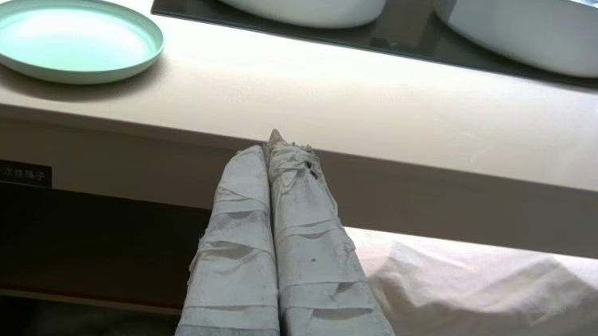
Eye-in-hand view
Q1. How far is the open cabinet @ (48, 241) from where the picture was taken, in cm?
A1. 86.0

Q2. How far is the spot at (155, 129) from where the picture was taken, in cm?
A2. 47.8

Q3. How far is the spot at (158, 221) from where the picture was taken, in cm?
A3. 98.3

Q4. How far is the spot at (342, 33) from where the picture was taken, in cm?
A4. 80.1

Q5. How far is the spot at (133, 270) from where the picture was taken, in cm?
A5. 87.4

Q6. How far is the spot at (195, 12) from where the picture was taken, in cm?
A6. 74.1

